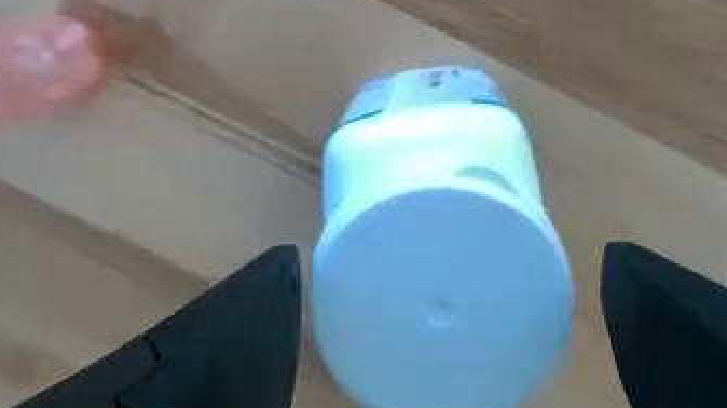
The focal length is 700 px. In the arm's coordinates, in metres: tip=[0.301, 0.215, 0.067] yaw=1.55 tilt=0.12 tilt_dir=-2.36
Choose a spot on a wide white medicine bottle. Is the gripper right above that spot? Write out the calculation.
Wide white medicine bottle: at (445, 281)
Where the gripper would land: (463, 270)
Error right in the image ≈ -0.002 m
Error up in the image ≈ 0.004 m
Image right, in the arm's axes = (cos(yaw), sin(yaw)) = (cos(1.55), sin(1.55)) = (0.021, 1.000)
Image up, in the arm's axes = (-sin(yaw), cos(yaw)) = (-1.000, 0.021)
Move = error right × image right + error up × image up = -0.002 × (0.021, 1.000) + 0.004 × (-1.000, 0.021) = (-0.004, -0.002) m
Target = tip + move = (0.301, 0.215) + (-0.004, -0.002) = (0.297, 0.213) m
Length of the move = √((-0.004)² + (-0.002)²) = 0.004 m
Lined up (within 0.02 m)? 0.004 < 0.02, so yes
